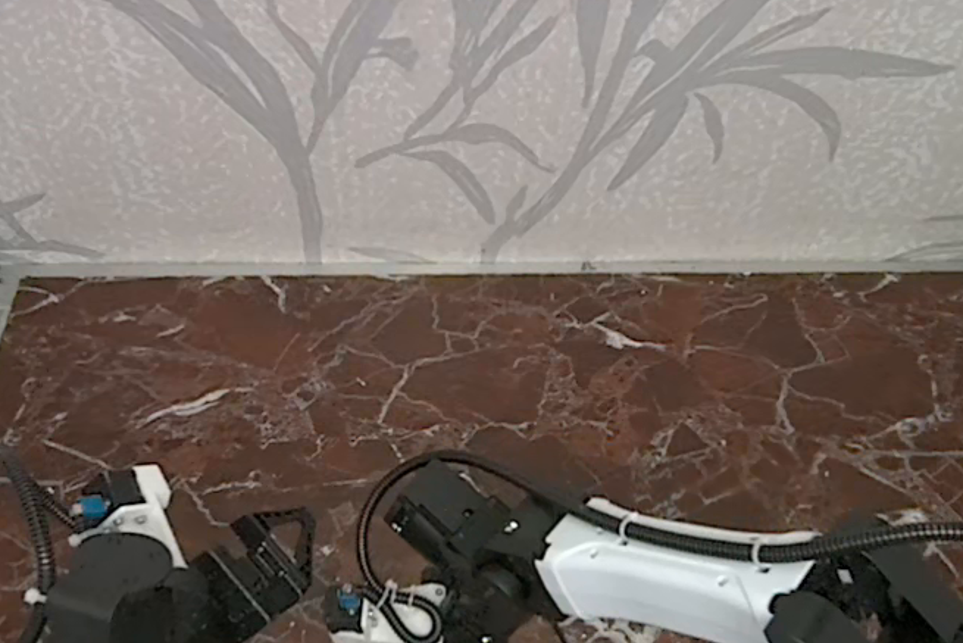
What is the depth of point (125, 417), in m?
1.122
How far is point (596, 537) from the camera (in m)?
0.665
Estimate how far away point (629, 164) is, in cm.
118.9
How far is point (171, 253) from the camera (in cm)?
128.1
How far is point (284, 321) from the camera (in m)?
1.211
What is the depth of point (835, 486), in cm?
107.0
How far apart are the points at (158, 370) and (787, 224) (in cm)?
73.2
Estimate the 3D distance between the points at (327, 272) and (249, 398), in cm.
20.3
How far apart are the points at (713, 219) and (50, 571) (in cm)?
88.9
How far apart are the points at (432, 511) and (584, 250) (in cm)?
59.3
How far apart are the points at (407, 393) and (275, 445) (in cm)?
14.8
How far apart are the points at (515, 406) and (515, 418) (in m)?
0.020
